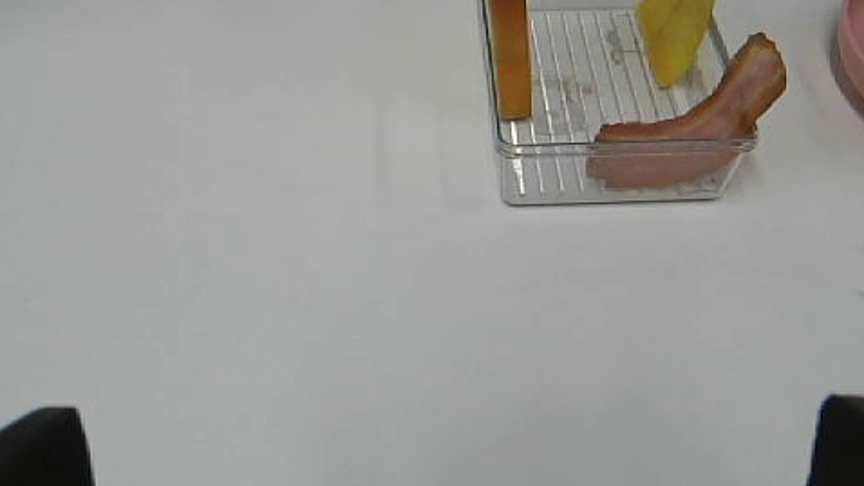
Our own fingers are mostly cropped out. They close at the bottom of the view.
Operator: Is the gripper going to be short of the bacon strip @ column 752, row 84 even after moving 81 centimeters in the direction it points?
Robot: No.
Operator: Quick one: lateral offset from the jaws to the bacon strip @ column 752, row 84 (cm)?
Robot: Right by 15.7 centimeters.
